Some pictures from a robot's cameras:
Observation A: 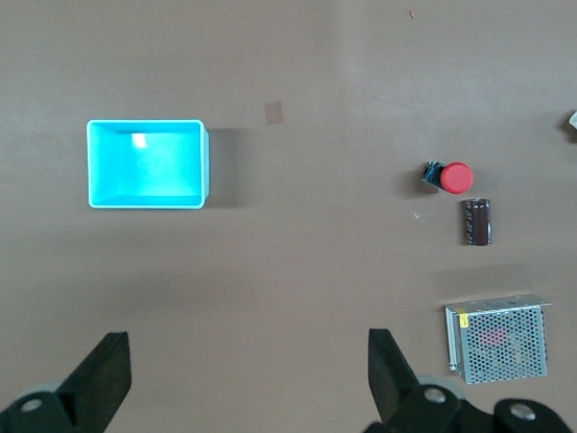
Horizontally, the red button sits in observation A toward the right.
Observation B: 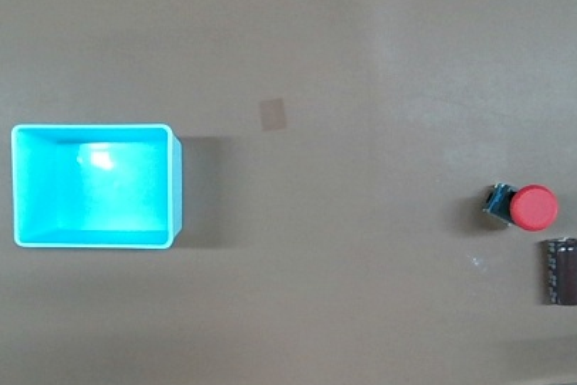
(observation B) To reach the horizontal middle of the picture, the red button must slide left.
